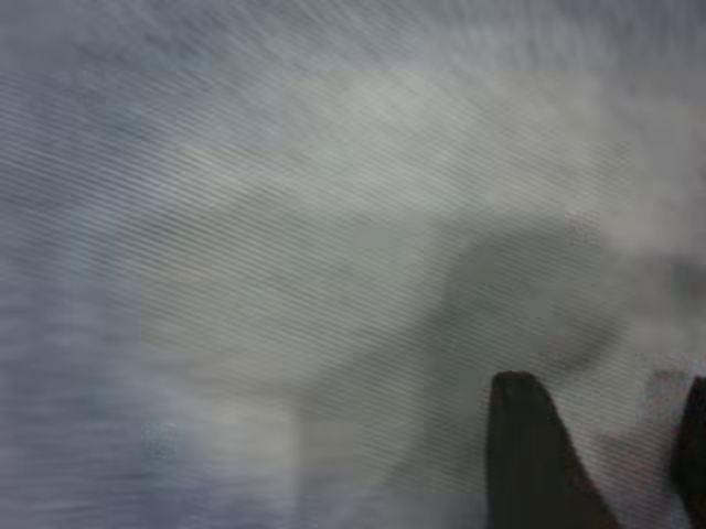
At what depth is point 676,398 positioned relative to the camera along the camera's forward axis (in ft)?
0.417

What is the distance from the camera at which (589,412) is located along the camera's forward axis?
0.421 feet

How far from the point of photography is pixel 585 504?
0.083m

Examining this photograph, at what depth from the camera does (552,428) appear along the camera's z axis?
101 mm

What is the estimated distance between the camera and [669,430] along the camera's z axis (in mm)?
127

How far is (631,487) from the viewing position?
5.05 inches

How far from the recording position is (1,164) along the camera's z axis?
0.392 feet

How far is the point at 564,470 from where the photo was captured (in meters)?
0.091
